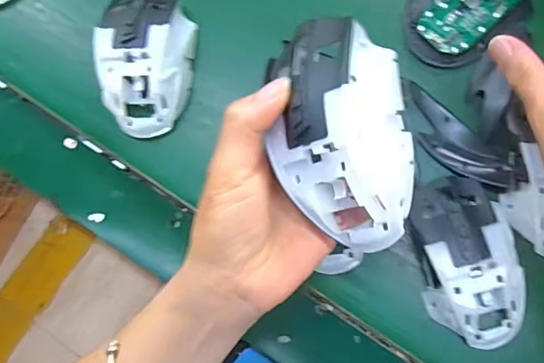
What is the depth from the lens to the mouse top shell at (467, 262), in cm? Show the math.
Opposite edges: (451, 175), (488, 350)
Real span across the view: about 12.0 cm
Apparent span = sqrt((488 - 451)^2 + (350 - 175)^2) = 179 px
Focal length: about 490 px
Distance = focal length * real span / apparent span = 490 * 12.0 / 179 = 32.8 cm
